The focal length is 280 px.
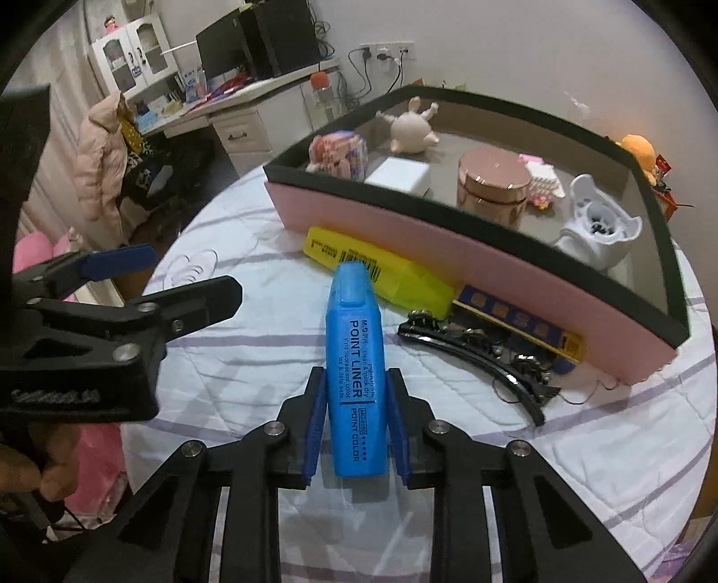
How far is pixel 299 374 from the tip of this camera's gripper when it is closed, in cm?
3.5

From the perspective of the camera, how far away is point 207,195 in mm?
1463

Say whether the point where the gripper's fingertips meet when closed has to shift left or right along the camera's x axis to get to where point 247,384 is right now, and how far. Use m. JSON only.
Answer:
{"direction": "left", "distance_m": 0.062}

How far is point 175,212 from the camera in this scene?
1.478 m

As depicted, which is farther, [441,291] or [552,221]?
[552,221]

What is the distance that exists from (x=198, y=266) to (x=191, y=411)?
0.125 m

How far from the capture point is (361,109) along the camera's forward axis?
0.219m

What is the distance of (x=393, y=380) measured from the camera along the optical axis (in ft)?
0.353

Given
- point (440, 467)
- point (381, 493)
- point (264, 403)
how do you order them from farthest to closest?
point (264, 403) → point (381, 493) → point (440, 467)

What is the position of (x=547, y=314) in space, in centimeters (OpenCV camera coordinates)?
(9.9, 0.4, 11.8)

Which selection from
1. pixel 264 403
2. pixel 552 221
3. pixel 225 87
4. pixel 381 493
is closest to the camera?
pixel 381 493

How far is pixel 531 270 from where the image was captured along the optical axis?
106 mm

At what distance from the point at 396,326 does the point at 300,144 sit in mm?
157

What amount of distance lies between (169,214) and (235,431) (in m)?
2.074

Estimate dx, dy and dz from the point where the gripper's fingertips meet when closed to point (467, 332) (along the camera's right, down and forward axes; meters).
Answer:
(0.057, -0.023, 0.004)

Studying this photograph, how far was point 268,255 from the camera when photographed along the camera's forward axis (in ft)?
0.654

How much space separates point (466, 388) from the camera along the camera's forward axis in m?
0.127

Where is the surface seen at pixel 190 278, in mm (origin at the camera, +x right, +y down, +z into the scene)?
(-137, -24, 203)

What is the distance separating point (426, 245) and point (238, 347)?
0.410 ft

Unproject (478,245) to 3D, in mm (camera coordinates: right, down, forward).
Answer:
(58, -29, 118)

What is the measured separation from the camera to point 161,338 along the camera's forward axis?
0.069 m

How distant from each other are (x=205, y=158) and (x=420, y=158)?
5.392 ft

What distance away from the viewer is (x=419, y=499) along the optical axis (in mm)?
101

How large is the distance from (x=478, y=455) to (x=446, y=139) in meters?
0.310

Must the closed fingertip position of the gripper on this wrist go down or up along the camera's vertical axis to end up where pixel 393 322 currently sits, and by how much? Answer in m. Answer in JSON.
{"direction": "up", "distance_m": 0.028}

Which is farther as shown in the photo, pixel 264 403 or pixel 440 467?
pixel 264 403

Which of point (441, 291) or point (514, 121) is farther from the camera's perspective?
point (514, 121)
